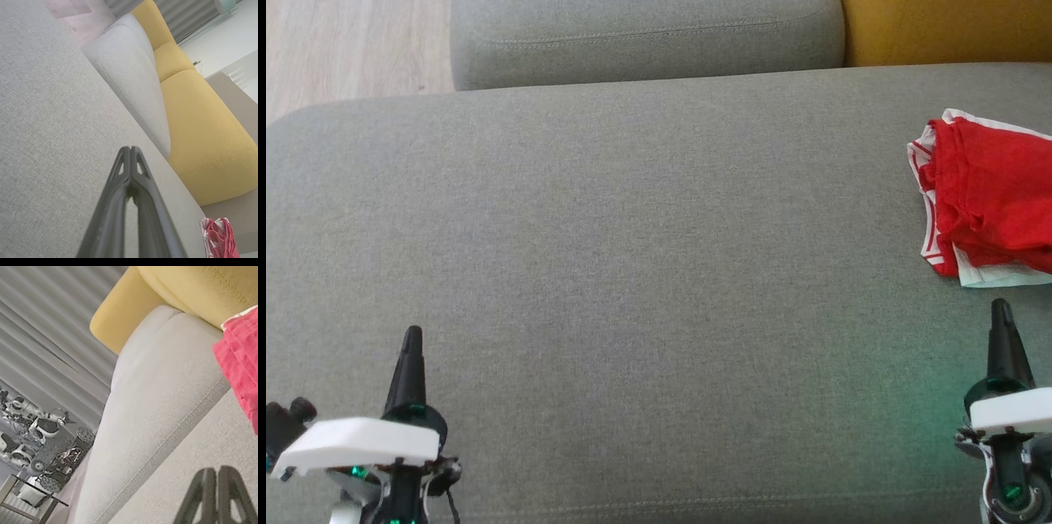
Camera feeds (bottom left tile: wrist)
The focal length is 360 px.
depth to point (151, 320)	7.6 feet
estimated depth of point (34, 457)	11.9 feet
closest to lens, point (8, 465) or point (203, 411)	Point (203, 411)
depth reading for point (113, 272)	12.3 feet
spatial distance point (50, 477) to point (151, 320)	6.4 feet
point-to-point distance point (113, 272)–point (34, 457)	6.4 feet
